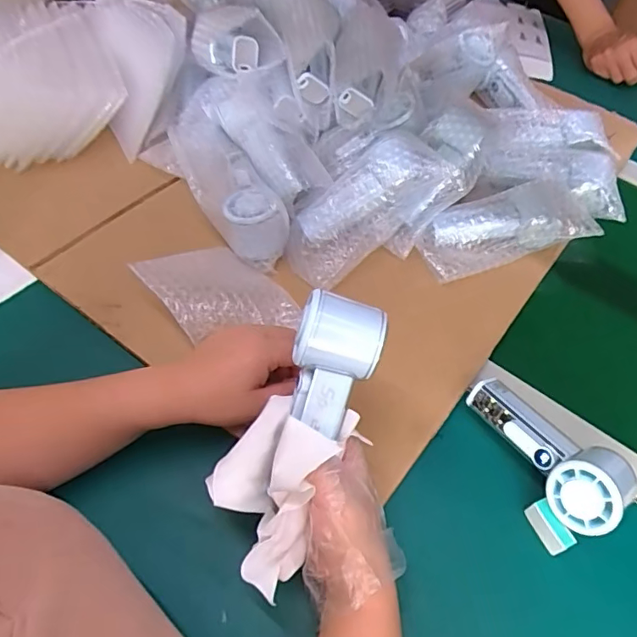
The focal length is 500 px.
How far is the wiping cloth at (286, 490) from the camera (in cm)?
35.4
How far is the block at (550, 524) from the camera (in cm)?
42.1
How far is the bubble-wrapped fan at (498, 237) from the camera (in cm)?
59.6
